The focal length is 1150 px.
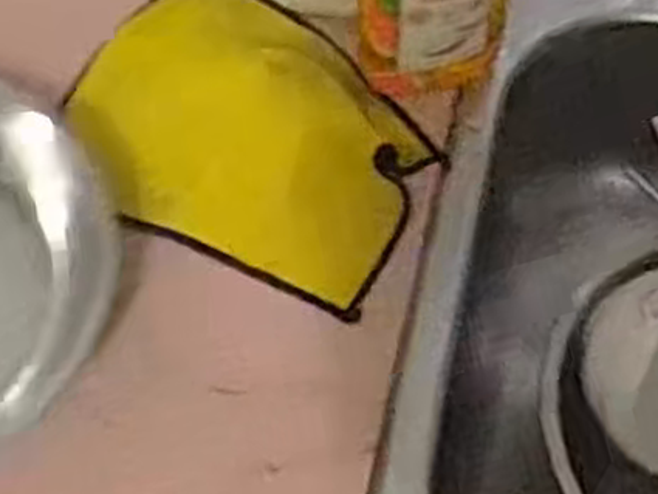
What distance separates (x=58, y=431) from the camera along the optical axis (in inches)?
20.88

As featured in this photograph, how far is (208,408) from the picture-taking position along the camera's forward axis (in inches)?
21.35

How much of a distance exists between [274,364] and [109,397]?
0.08 meters

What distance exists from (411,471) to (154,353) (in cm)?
13.2

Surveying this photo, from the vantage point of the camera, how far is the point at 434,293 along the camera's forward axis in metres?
0.57

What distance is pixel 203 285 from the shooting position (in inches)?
22.06

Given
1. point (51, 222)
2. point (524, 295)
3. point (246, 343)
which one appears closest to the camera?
point (51, 222)

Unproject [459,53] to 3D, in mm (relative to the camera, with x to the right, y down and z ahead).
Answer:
(68, -101, 587)

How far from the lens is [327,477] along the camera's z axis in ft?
1.73

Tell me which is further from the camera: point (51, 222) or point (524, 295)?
point (524, 295)

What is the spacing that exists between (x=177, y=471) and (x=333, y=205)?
14.8 cm

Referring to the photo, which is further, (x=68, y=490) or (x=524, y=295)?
(x=524, y=295)

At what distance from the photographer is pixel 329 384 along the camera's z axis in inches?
21.32

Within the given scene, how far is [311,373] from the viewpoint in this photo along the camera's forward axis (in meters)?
0.54

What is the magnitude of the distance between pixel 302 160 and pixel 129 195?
0.09m

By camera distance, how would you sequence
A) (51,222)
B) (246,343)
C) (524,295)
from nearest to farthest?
(51,222)
(246,343)
(524,295)

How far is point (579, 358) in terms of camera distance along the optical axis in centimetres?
60.3

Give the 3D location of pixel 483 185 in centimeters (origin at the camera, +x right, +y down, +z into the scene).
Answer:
(8.1, -3.3, 59.3)

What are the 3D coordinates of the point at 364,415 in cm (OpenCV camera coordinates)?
(1.7, 7.7, 53.6)

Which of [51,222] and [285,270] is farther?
[285,270]

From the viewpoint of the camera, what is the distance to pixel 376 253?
0.57m

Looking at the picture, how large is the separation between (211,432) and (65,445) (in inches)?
2.58

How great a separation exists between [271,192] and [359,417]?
0.402ft
